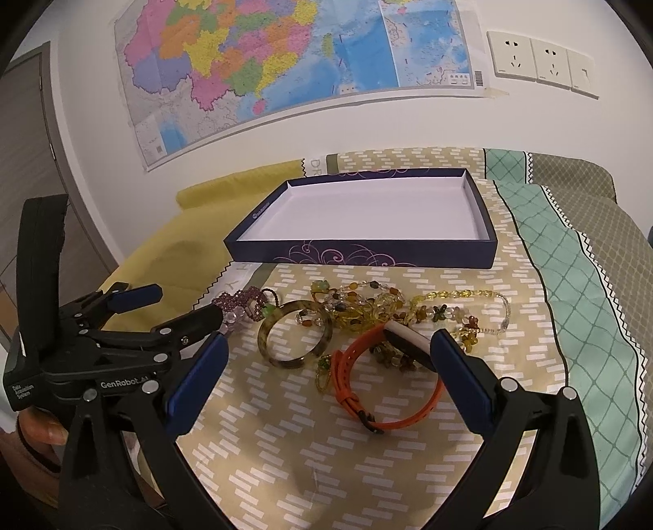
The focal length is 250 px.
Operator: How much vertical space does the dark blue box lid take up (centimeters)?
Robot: 2.7
